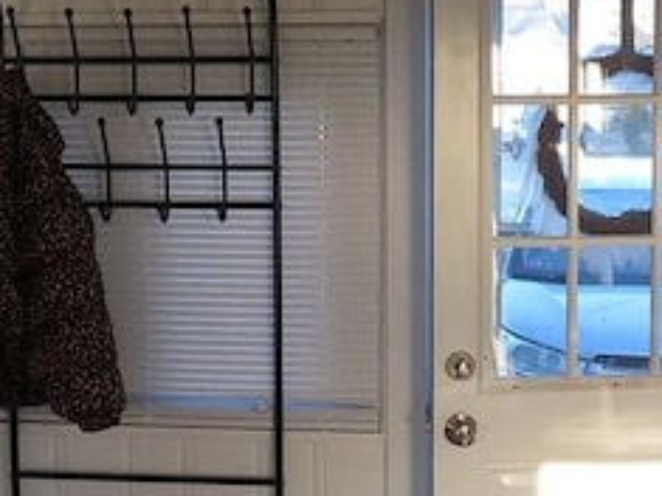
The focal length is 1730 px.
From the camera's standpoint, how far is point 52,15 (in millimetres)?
3858

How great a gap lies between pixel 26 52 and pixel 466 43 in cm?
99

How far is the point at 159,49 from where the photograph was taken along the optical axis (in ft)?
12.6

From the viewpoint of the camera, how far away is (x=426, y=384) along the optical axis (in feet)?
12.6

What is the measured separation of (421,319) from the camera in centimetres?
383

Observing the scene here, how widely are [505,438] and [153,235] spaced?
897 millimetres

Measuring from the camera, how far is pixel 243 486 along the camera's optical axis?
12.8 feet

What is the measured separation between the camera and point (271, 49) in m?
3.70

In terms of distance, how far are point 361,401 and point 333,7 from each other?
0.87 meters

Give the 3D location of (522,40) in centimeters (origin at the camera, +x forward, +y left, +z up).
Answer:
(370, -40, 44)

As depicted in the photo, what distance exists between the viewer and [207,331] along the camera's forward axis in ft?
12.8

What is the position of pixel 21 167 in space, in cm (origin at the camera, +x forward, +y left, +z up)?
(366, 66, 17)

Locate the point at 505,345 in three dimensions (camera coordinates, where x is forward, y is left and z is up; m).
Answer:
(3.76, -0.37, -0.21)

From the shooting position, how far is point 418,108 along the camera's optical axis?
3.79 meters

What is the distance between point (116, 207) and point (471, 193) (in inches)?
31.2

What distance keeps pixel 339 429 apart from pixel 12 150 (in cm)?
96

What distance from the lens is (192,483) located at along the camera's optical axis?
391 centimetres

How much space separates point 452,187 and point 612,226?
350 millimetres
